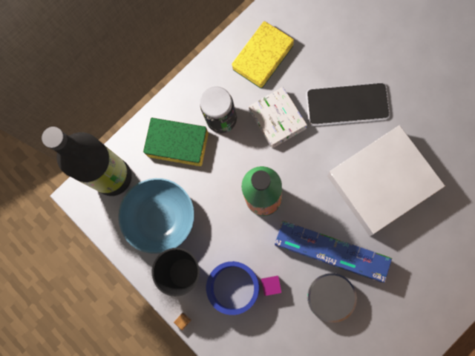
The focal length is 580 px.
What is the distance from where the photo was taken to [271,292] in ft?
3.332

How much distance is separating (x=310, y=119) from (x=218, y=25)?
2.732 ft

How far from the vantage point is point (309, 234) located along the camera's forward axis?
1022mm

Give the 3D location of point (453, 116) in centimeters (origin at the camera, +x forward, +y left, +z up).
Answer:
(108.2, -40.6, 11.6)

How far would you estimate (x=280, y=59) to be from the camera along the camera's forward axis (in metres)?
1.106

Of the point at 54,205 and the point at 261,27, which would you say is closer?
the point at 261,27

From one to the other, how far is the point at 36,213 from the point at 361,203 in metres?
1.099

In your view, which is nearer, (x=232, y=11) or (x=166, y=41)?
(x=166, y=41)

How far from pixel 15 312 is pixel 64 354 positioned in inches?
7.56

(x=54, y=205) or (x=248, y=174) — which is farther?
(x=54, y=205)

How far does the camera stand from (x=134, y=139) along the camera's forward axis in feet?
3.663

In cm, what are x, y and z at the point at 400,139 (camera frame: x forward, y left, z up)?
(103.2, -29.2, 6.8)

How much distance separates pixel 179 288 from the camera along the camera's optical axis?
3.406 ft

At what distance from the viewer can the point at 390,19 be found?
1126 millimetres

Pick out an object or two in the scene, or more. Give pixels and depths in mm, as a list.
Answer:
- jar (218, 110): 1000 mm
- box (333, 251): 1014 mm

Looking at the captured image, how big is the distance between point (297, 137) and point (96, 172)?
1.275ft

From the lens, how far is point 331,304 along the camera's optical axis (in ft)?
3.284

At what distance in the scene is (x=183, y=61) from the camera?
179.8 centimetres
